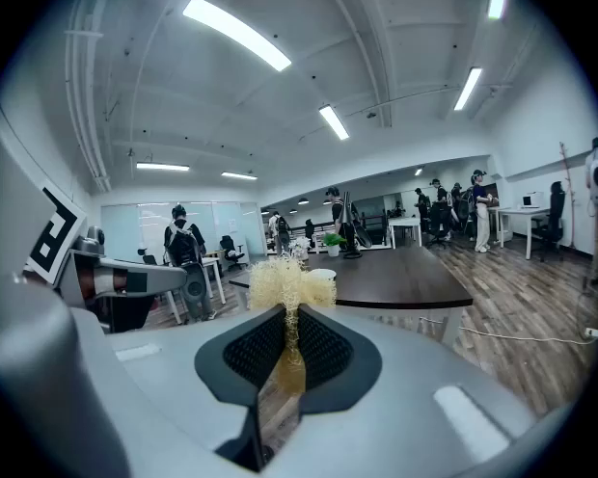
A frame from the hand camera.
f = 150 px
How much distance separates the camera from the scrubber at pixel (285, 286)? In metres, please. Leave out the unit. 0.11
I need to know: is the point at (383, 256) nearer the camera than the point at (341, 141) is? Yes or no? Yes.
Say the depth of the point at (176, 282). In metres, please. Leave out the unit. 0.13
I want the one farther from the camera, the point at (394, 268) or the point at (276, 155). point at (276, 155)
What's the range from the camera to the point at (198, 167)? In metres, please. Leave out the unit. 3.79
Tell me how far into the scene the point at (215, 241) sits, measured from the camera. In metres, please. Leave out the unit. 4.27
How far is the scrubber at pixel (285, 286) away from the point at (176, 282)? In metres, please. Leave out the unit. 0.13
